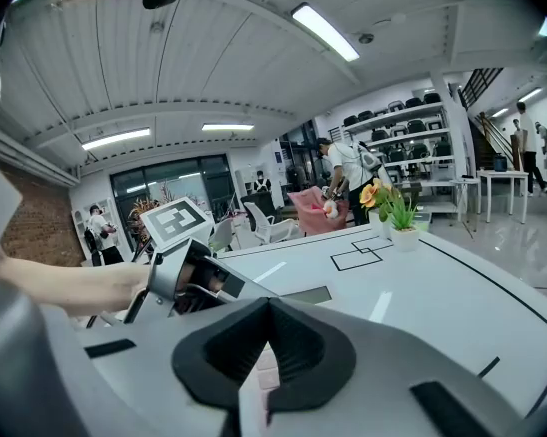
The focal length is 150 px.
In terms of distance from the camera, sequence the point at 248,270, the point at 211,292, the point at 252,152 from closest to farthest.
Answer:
the point at 211,292
the point at 248,270
the point at 252,152

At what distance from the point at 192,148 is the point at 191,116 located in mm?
1391

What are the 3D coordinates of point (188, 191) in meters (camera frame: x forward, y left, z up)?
(4.040, 2.478, 0.811)

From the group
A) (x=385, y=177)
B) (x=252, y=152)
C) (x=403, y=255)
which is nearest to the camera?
(x=403, y=255)

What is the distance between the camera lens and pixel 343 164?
1.511 metres

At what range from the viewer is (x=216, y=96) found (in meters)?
2.155

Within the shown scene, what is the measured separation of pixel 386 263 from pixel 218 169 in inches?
194.04

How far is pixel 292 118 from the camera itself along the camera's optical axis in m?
3.575

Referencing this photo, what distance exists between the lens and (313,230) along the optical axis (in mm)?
1976

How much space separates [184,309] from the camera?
124 mm

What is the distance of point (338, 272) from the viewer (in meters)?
0.271

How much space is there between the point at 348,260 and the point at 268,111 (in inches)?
148.94

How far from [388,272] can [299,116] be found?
4.270m

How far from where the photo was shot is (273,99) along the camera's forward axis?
8.881 feet

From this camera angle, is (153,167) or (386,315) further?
(153,167)

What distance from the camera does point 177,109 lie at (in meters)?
1.938

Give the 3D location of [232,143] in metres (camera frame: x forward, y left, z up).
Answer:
(4.358, 1.258, 2.342)

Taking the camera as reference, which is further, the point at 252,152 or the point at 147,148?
the point at 252,152

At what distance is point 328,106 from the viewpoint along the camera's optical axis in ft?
9.429

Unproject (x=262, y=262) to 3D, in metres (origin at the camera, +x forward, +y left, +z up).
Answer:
(0.393, 0.029, -0.118)

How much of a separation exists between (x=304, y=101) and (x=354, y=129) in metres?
1.360

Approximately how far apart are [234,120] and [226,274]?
4.012 m

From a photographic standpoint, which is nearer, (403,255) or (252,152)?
(403,255)
